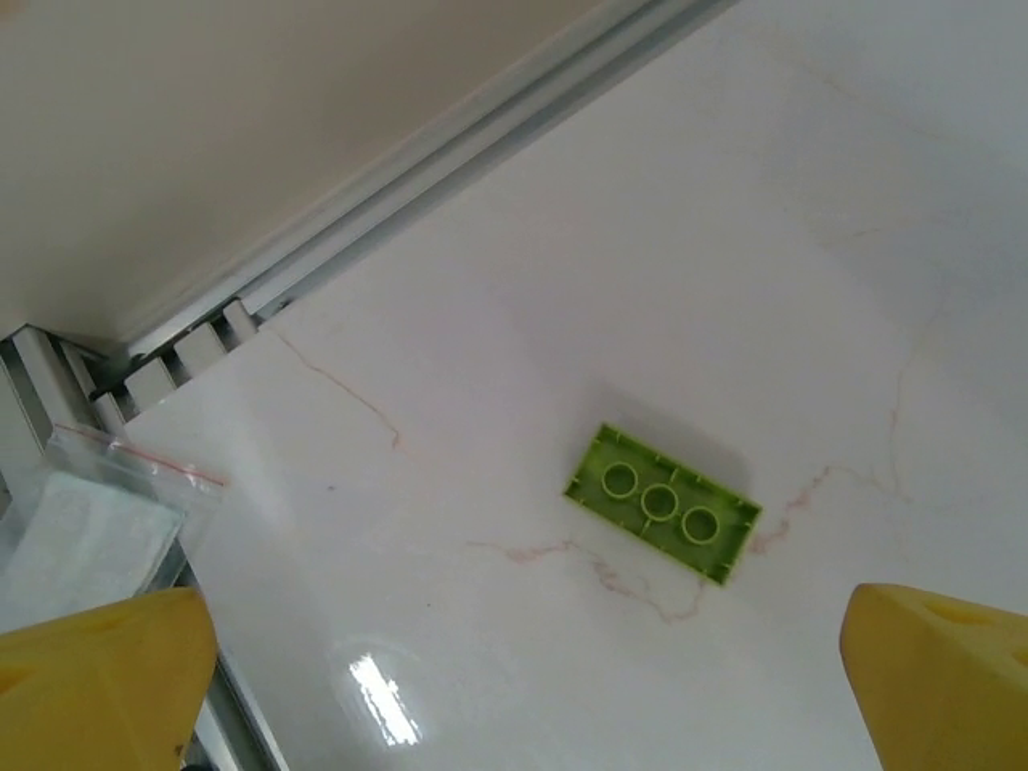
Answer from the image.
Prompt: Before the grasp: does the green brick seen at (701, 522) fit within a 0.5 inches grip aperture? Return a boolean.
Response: false

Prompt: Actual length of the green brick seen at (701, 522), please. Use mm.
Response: 64 millimeters.

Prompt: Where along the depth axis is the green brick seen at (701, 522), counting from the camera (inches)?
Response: Close to 8.8 inches.

